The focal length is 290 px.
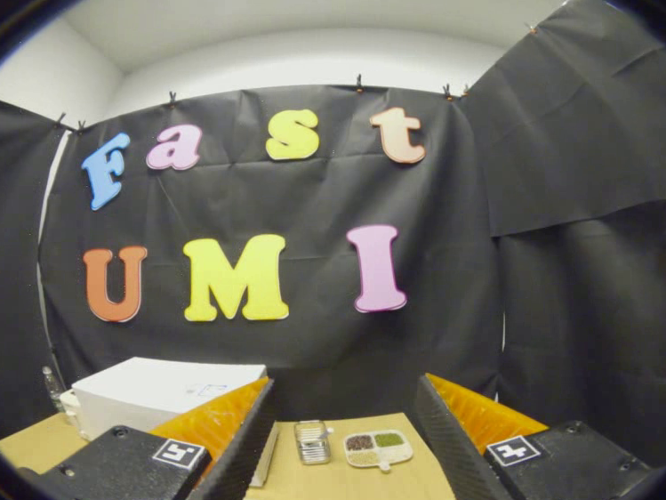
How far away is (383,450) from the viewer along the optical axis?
0.504m

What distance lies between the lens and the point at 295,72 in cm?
109.1

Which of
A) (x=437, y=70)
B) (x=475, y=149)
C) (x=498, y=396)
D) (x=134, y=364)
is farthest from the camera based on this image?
(x=437, y=70)

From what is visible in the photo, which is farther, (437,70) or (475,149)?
(437,70)

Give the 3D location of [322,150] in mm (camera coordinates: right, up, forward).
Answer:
(-38, 396, 947)

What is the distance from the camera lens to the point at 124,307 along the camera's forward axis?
78.4 centimetres

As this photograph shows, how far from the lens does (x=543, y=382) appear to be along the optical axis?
1.860 ft

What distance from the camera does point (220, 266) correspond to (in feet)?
2.867

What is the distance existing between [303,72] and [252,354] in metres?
1.361

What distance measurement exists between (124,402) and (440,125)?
136.3 cm

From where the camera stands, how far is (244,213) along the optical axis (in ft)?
2.957

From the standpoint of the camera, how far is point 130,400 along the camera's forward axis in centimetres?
39.3

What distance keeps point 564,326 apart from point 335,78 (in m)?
1.374

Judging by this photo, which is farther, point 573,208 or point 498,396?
point 498,396

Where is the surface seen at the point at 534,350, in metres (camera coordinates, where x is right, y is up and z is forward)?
(0.603, -0.326, 0.637)

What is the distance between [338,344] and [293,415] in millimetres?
319

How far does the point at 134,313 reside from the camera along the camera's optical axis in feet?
2.596
